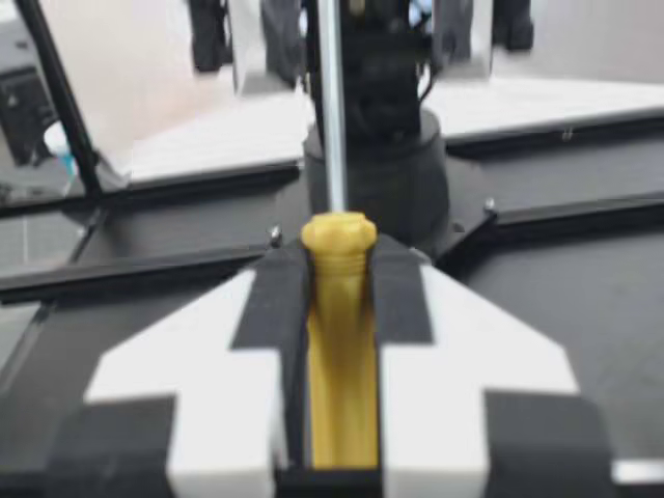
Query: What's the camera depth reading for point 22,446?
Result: 45.5 centimetres
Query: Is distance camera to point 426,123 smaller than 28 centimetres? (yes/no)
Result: no
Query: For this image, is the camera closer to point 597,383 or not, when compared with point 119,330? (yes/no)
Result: yes
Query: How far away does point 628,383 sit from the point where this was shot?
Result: 42.8 centimetres
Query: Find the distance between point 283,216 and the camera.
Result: 62.6 centimetres
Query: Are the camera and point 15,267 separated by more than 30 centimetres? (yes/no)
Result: yes
